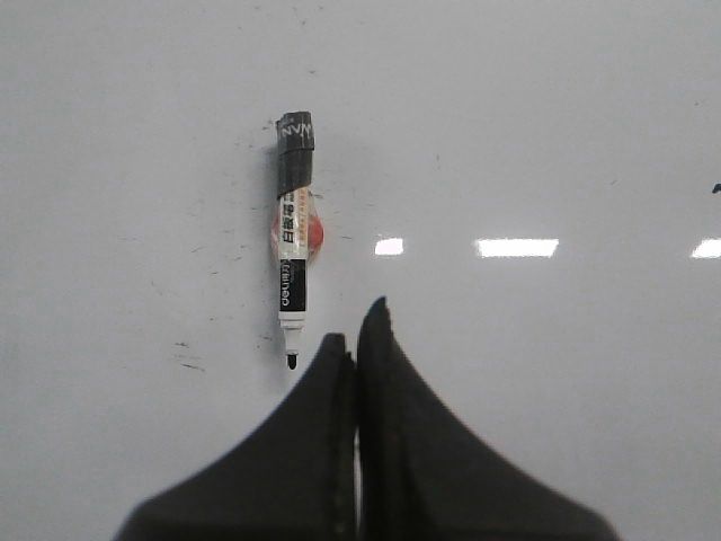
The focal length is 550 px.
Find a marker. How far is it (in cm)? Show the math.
Position in the image: (296, 143)
Edge pixels: (294, 113), (297, 360)
Apparent span = sqrt((297 - 294)^2 + (360 - 113)^2) = 247 px
Physical span: about 13.7 cm
Depth = focal length * physical span / apparent span = 550 * 13.7 / 247 = 30.5 cm
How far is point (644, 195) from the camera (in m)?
0.332
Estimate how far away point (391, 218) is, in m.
0.328
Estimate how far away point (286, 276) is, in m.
0.297
